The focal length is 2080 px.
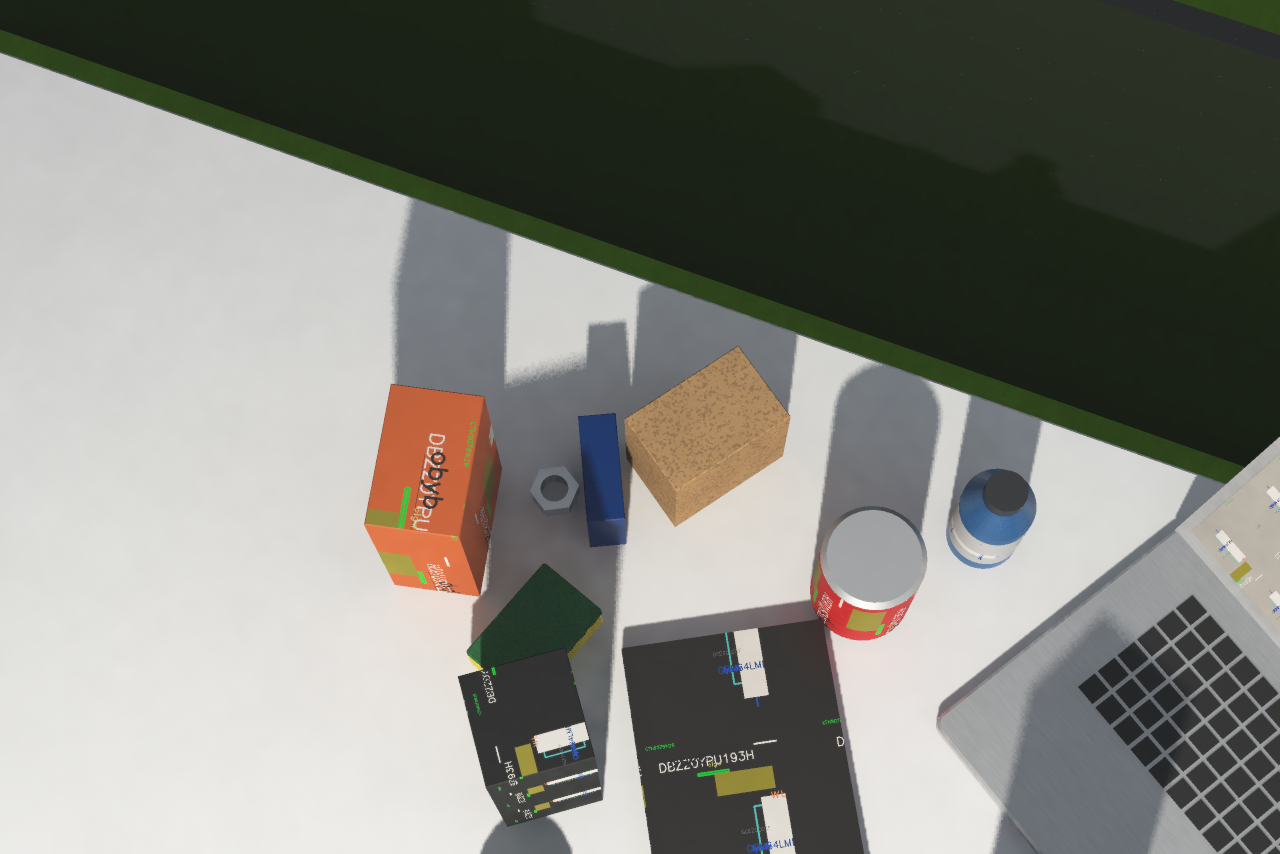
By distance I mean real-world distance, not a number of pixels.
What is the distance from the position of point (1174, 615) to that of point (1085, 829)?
0.17 meters

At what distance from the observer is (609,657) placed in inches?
60.09

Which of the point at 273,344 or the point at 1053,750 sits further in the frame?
the point at 273,344

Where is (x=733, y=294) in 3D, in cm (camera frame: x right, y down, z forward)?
(10.6, -15.0, 235.3)

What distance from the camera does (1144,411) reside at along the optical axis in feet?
7.37

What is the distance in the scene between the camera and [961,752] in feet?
4.89

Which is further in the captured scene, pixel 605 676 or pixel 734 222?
pixel 734 222

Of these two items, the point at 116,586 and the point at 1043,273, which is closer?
the point at 116,586

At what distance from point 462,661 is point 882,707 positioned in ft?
1.01

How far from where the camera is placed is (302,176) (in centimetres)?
164.6

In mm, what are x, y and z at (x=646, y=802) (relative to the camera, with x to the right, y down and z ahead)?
(5, 267, 1478)

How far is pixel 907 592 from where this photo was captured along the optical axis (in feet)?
4.68

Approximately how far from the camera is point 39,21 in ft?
7.84

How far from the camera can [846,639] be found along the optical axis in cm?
152.9

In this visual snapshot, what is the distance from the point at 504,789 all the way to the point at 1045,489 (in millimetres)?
493

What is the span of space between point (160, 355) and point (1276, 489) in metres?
0.83

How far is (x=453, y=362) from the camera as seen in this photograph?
1.60m
